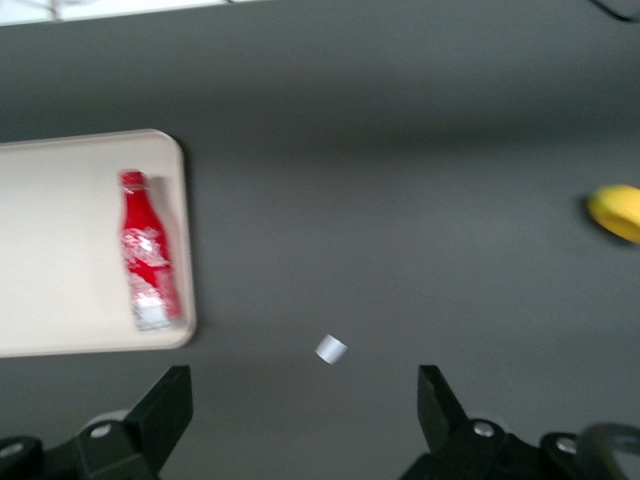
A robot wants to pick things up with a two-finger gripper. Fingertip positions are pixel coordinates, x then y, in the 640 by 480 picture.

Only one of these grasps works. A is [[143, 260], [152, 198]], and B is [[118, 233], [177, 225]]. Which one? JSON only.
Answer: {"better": "B", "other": "too_narrow"}

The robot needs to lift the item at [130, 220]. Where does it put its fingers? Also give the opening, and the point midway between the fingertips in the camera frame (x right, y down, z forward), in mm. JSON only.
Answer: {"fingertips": [[121, 261], [184, 252]], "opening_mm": 82, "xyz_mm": [-213, 20, 475]}

